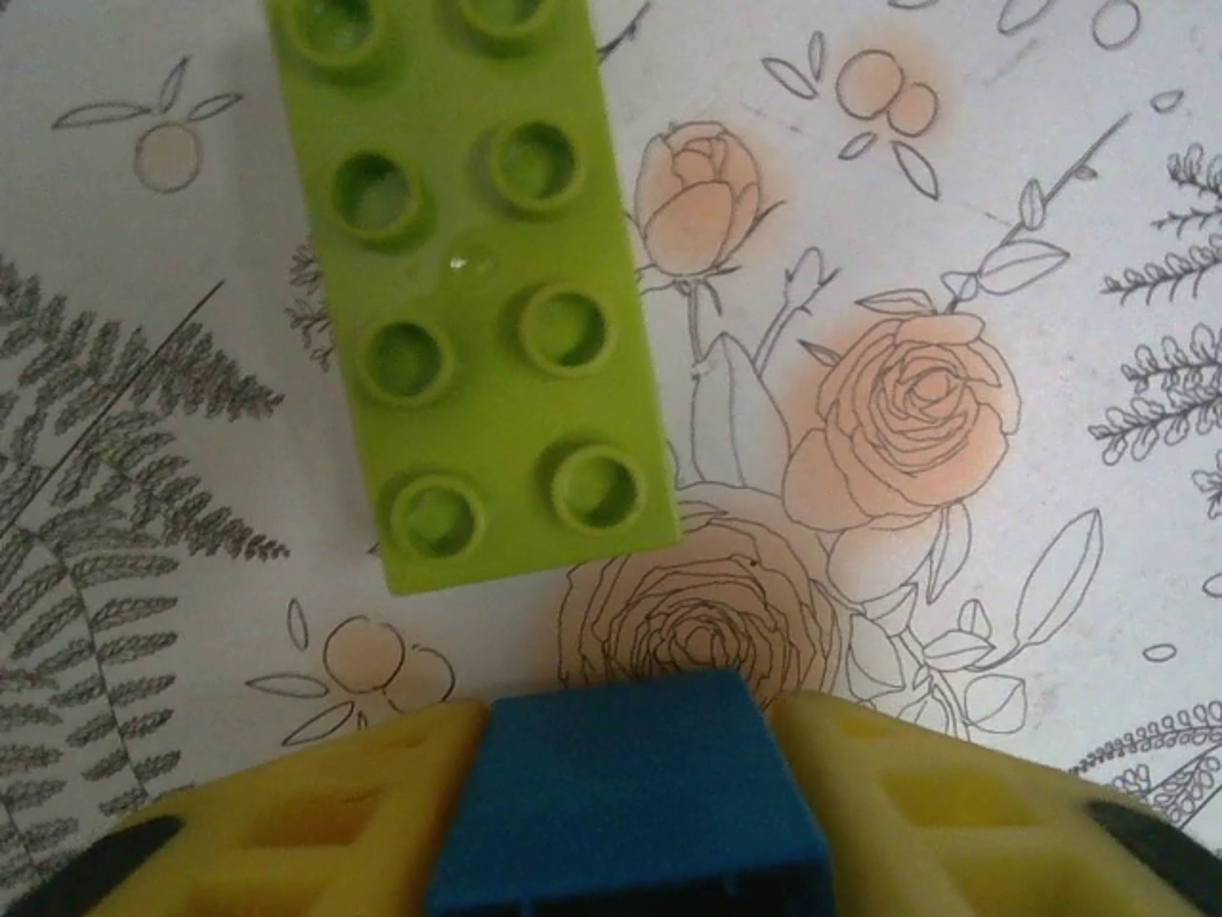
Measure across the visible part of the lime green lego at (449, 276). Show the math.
Actual size ≈ 3.1 cm
Edges: (328, 300), (628, 241)
Size in pixels = √((628 − 328)² + (300 − 241)²) = 306 px
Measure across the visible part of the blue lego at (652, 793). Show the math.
Actual size ≈ 3.3 cm
Edges: (461, 793), (800, 793)
Size in pixels = 800 − 461 = 339 px
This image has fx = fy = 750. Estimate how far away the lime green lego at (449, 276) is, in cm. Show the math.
Depth = focal length × actual size / size in pixels = 750 × 3.1 / 306 = 7.6 cm
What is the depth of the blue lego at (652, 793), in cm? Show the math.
Depth = focal length × actual size / size in pixels = 750 × 3.3 / 339 = 7.3 cm
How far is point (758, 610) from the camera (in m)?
0.099
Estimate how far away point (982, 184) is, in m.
0.094
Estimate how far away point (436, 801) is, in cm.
7.0
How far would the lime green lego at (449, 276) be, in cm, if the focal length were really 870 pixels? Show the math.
Depth = focal length × actual size / size in pixels = 870 × 3.1 / 306 = 8.8 cm
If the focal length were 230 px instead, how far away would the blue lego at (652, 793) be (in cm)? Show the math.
Depth = focal length × actual size / size in pixels = 230 × 3.3 / 339 = 2.2 cm
